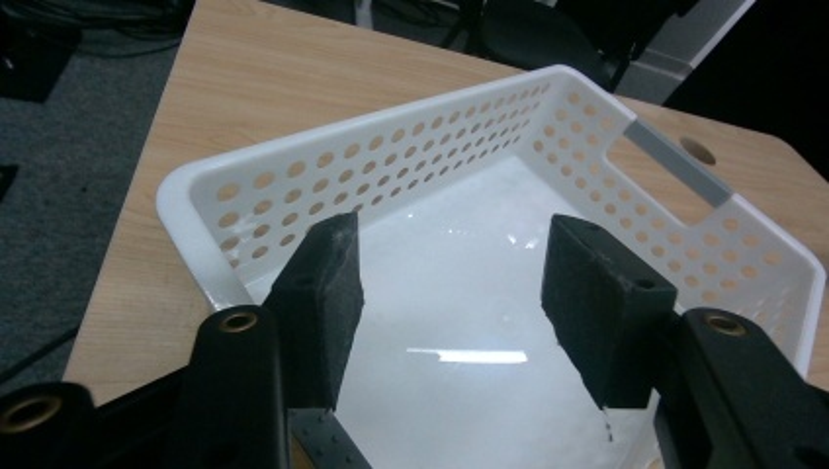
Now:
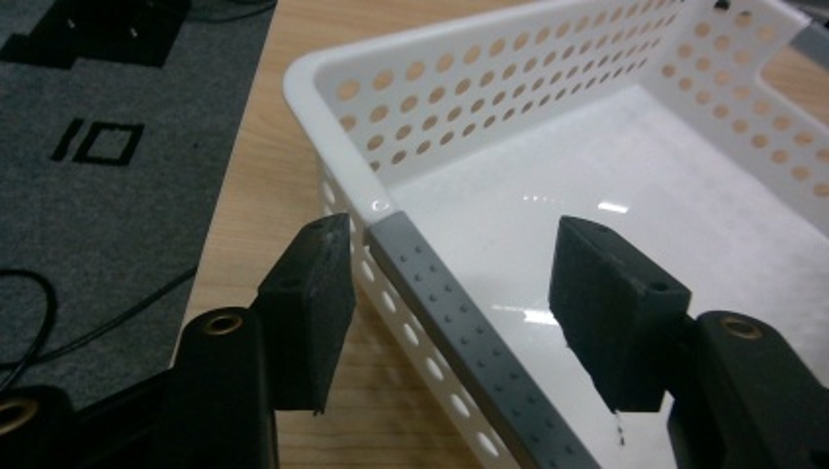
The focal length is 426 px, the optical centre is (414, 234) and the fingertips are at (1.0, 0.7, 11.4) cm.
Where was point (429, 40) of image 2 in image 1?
[308, 143]
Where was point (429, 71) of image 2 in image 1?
[310, 168]
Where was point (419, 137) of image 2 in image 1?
[306, 221]
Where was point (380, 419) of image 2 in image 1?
out of view
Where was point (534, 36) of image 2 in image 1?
[411, 130]
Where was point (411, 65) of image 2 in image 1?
[291, 165]
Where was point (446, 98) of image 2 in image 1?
[330, 187]
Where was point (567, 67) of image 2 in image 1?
[447, 149]
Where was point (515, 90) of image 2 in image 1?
[398, 173]
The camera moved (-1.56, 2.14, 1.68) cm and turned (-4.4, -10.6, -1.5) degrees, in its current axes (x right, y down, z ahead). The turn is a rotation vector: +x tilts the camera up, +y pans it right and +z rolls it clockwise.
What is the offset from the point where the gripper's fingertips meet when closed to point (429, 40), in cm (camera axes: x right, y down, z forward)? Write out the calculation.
Match in image 1: (308, 143)
Lens distortion: small
Without the rotation = (308, 143) rotated by (4.4, 10.6, 1.5) degrees = (390, 109)
Parallax in y = 109 - 40 = 69 px
Pixels from centre = 109 - 234 = -125 px
Depth = (focal length * move down - pixels from centre * move ahead) / parallax = (426 * 2.14 - (-125) * 1.68) / 69 = (911.64 - (-210)) / 69 = 1121.64 / 69 = 16.3 cm
Right of the camera = (x - centre x) * depth / focal length = (429 - 414) * 16.3 / 426 = 0.6 cm
Down from the camera = (y - centre y) * depth / focal length = (40 - 234) * 16.3 / 426 = -7.4 cm
Offset = (right, down, depth) - fingertips = (0.6, -7.4, 16.3) - (1.0, 0.7, 11.4) = (-0.4, -8.1, 4.9) cm
Would closing now pinch that exact spot? no
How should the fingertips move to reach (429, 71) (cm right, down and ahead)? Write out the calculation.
Match in image 1: (310, 168)
Lens distortion: small
Without the rotation = (310, 168) rotated by (4.4, 10.6, 1.5) degrees = (392, 135)
Parallax in y = 135 - 71 = 64 px
Pixels from centre = 135 - 234 = -99 px
Depth = (focal length * move down - pixels from centre * move ahead) / parallax = (426 * 2.14 - (-99) * 1.68) / 64 = (911.64 - (-166.32)) / 64 = 1077.96 / 64 = 16.8 cm
Right of the camera = (x - centre x) * depth / focal length = (429 - 414) * 16.8 / 426 = 0.6 cm
Down from the camera = (y - centre y) * depth / focal length = (71 - 234) * 16.8 / 426 = -6.4 cm
Offset = (right, down, depth) - fingertips = (0.6, -6.4, 16.8) - (1.0, 0.7, 11.4) = (-0.4, -7.1, 5.4) cm
Would closing now pinch that exact spot? no
